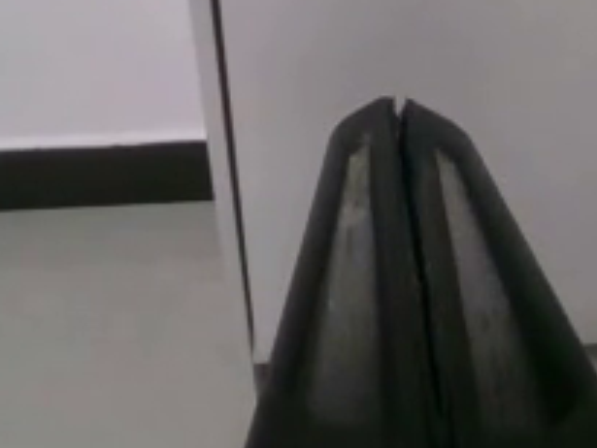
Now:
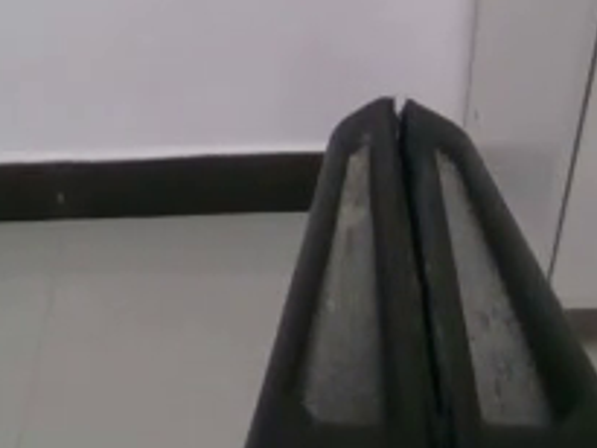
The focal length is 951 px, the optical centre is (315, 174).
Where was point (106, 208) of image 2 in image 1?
out of view
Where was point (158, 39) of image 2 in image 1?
out of view
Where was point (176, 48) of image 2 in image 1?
out of view
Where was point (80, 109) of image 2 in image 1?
out of view
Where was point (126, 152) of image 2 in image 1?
out of view
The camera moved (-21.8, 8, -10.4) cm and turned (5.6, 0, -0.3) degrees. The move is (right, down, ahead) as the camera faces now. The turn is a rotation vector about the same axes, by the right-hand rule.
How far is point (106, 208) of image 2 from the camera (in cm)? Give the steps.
Same point in image 1: out of view, so can't triangulate
Estimated depth ≈ 95.1 cm
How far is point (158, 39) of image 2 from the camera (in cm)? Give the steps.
Same point in image 1: out of view, so can't triangulate
Estimated depth ≈ 84.9 cm
